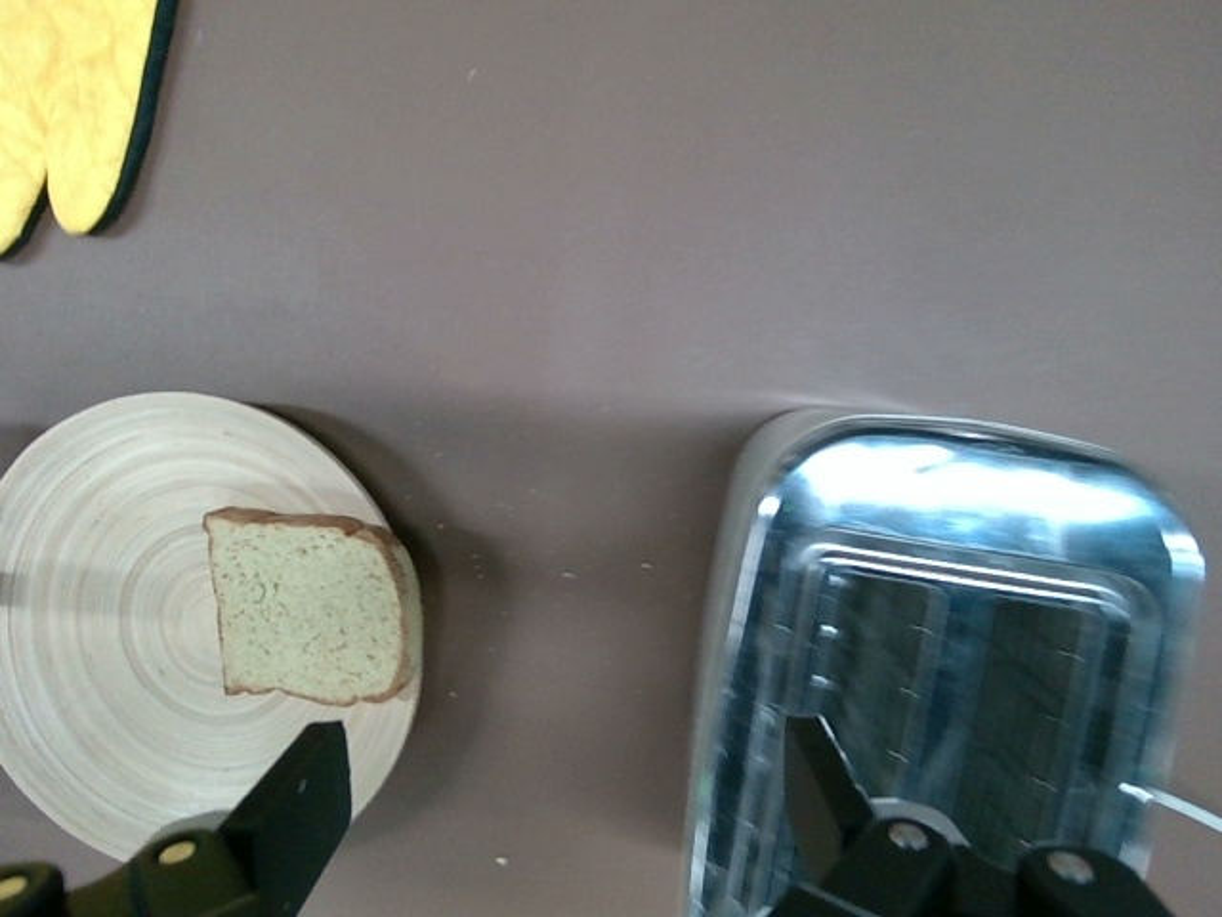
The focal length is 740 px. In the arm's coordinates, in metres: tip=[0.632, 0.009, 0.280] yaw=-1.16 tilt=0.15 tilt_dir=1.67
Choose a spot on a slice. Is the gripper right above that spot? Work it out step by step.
Slice: at (316, 591)
Spot straight below the gripper: (659, 526)
Gap right in the picture ≈ -0.211 m
Gap up in the picture ≈ -0.038 m
Picture right, in the arm's axes = (cos(yaw), sin(yaw)) = (cos(-1.16), sin(-1.16)) = (0.399, -0.917)
Picture up, in the arm's axes = (-sin(yaw), cos(yaw)) = (0.917, 0.399)
Move = gap right * picture right + gap up * picture up = -0.211 * (0.399, -0.917) + (-0.038) * (0.917, 0.399) = (-0.119, 0.178) m
New position = tip + move = (0.632, 0.009) + (-0.119, 0.178) = (0.513, 0.187) m
Distance to move = sqrt((-0.119)^2 + 0.178^2) = 0.214 m
Lined up (within 0.02 m)? 0.214 >= 0.02, so no
